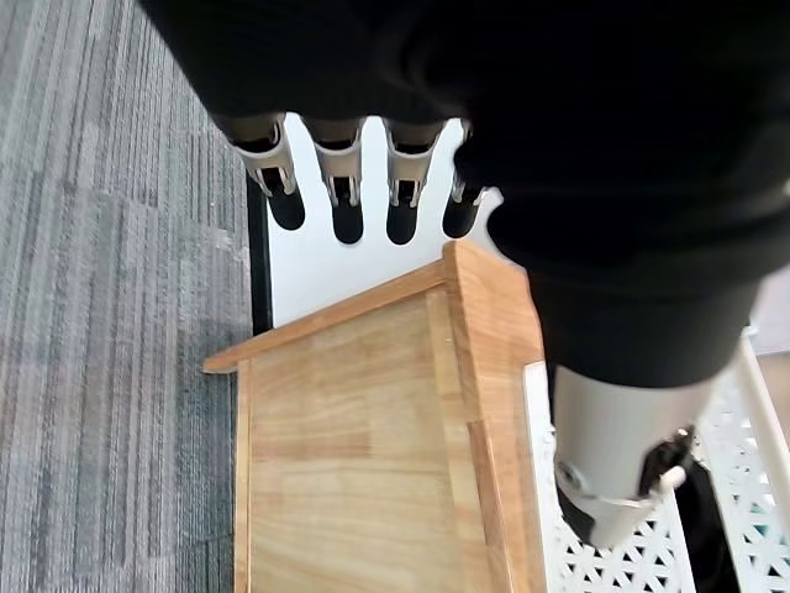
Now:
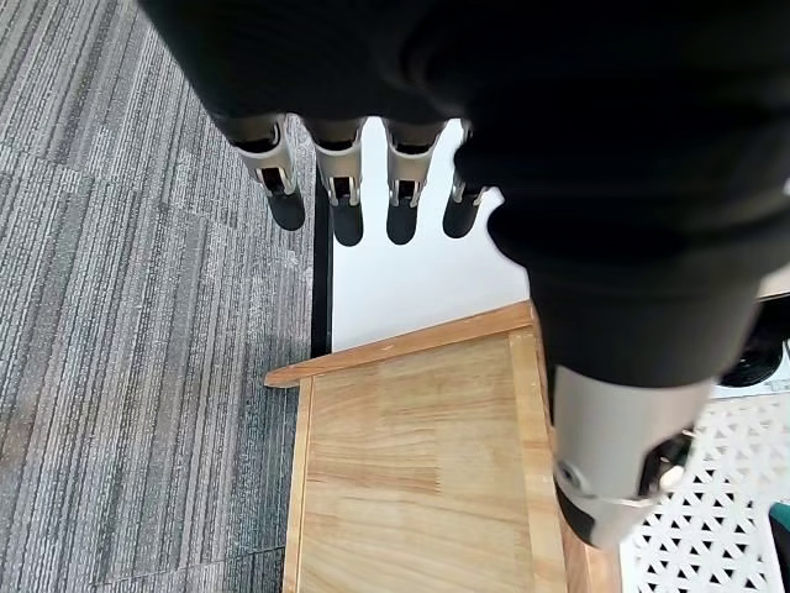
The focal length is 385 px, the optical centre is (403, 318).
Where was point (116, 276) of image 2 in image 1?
[21, 265]
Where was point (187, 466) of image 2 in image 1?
[123, 461]
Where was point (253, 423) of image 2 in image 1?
[195, 411]
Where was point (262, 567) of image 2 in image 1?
[217, 554]
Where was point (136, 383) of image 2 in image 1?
[56, 380]
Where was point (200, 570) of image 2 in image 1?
[149, 564]
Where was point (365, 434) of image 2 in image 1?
[303, 408]
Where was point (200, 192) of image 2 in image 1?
[112, 169]
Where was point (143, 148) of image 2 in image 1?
[41, 124]
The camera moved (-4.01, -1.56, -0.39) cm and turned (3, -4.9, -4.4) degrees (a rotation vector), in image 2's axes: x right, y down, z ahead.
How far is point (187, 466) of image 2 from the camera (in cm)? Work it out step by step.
Match in image 1: (123, 461)
Lens distortion: small
Corrected for the turn = (123, 461) rotated by (-3, 4.9, 4.4) degrees = (156, 455)
Parallax in x = 156 - 187 = -31 px
Pixels from centre = 156 - 403 = -247 px
Depth = (focal length × move right - pixels from centre × move ahead) / parallax = (385 × (-4.01) - (-247) × (-0.39)) / (-31) = (-1543.85 - 96.33) / (-31) = -1640.18 / (-31) = 52.9 cm
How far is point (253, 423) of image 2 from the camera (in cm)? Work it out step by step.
Match in image 1: (195, 411)
Lens distortion: small
Corrected for the turn = (195, 411) rotated by (-3, 4.9, 4.4) degrees = (226, 414)
Parallax in x = 226 - 253 = -27 px
Pixels from centre = 226 - 403 = -177 px
Depth = (focal length × move right - pixels from centre × move ahead) / parallax = (385 × (-4.01) - (-177) × (-0.39)) / (-27) = (-1543.85 - 69.03) / (-27) = -1612.88 / (-27) = 59.7 cm
